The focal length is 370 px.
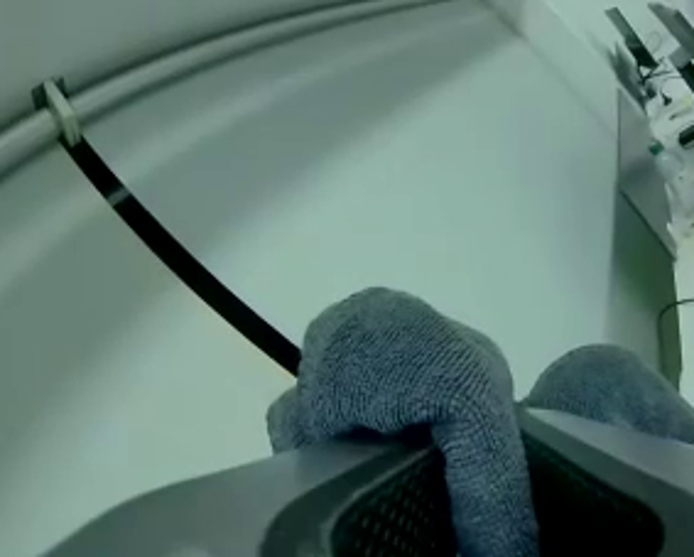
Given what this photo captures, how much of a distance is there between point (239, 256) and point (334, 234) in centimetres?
15.4

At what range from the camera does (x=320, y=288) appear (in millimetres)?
567

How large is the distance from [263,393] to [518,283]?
54.6 centimetres

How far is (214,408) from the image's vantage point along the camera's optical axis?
456mm

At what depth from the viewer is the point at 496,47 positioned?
1.197m

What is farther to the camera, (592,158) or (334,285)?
(592,158)

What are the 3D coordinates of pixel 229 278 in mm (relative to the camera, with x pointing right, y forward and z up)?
(-158, 520, -1)

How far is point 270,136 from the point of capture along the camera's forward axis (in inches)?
24.77

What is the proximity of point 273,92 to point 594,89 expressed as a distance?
4.984 ft

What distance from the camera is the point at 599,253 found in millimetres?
924

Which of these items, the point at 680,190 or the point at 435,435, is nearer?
the point at 435,435

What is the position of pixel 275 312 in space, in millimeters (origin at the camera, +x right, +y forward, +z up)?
(-97, 529, -47)

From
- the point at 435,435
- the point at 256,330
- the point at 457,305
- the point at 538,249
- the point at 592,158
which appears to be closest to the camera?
the point at 435,435

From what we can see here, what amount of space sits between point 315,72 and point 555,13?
132.4 cm

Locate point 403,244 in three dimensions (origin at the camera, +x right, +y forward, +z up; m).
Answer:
(0.098, 0.656, 0.060)

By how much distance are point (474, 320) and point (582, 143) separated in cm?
107.2

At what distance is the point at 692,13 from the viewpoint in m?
1.238

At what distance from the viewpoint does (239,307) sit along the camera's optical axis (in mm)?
513

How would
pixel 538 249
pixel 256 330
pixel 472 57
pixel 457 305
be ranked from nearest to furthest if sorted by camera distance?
pixel 256 330, pixel 457 305, pixel 538 249, pixel 472 57

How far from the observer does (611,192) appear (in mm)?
1143

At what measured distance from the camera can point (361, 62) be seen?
0.804 m

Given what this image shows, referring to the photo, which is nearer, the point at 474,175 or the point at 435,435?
the point at 435,435

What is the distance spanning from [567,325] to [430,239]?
1.293 ft
